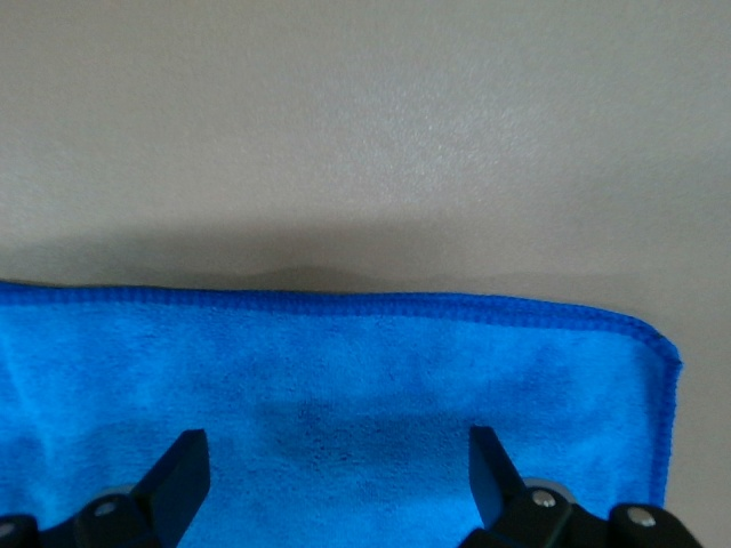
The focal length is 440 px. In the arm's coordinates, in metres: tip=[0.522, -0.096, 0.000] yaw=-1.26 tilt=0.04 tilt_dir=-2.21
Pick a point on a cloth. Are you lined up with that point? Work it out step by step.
Cloth: at (344, 424)
Going straight down, the gripper lands at: (339, 432)
Gap right in the image ≈ 0.002 m
Gap up in the image ≈ 0.004 m
Image right, in the arm's axes = (cos(yaw), sin(yaw)) = (cos(-1.26), sin(-1.26)) = (0.306, -0.952)
Image up, in the arm's axes = (-sin(yaw), cos(yaw)) = (0.952, 0.306)
Move = gap right × image right + gap up × image up = 0.002 × (0.306, -0.952) + 0.004 × (0.952, 0.306) = (0.004, -0.001) m
Goal = tip + move = (0.522, -0.096) + (0.004, -0.001) = (0.526, -0.097) m
Length of the move = √(0.004² + (-0.001)²) = 0.004 m
Lined up (within 0.02 m)? 0.004 < 0.02, so yes
